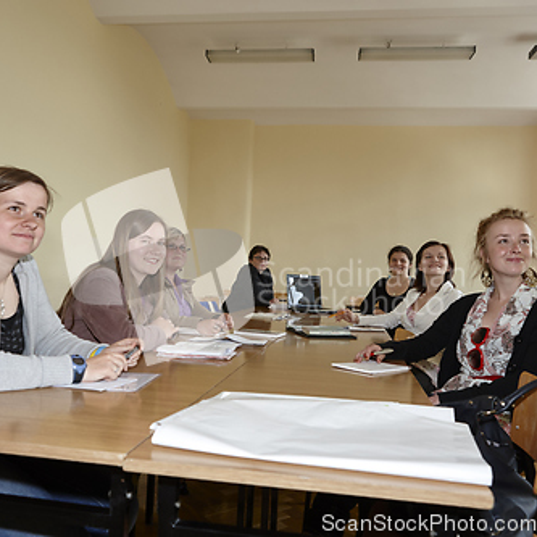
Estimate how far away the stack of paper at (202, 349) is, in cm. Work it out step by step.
Edge pixels: (156, 350), (236, 350)
Actual size ≈ 28.2 cm
Size in pixels = 236 − 156 = 80 px
Focal length ≈ 550 px
Depth = focal length × actual size / size in pixels = 550 × 28.2 / 80 = 193.9 cm
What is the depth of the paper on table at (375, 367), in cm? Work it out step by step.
Edge pixels: (332, 363), (405, 372)
Actual size ≈ 24.2 cm
Size in pixels = √((405 − 332)² + (372 − 363)²) = 74 px
Depth = focal length × actual size / size in pixels = 550 × 24.2 / 74 = 179.9 cm
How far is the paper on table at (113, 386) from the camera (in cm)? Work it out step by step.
Edge pixels: (63, 387), (158, 374)
Actual size ≈ 23.8 cm
Size in pixels = √((158 − 63)² + (387 − 374)²) = 96 px
Depth = focal length × actual size / size in pixels = 550 × 23.8 / 96 = 136.4 cm
